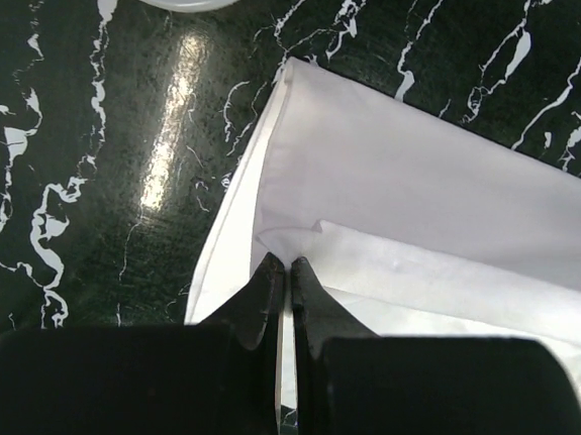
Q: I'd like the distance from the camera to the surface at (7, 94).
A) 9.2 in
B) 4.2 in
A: A
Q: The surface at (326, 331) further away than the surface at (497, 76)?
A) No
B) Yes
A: A
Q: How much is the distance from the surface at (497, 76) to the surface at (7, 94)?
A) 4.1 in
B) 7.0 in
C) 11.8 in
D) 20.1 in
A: C
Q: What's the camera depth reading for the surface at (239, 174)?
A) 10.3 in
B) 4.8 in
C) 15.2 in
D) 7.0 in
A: A
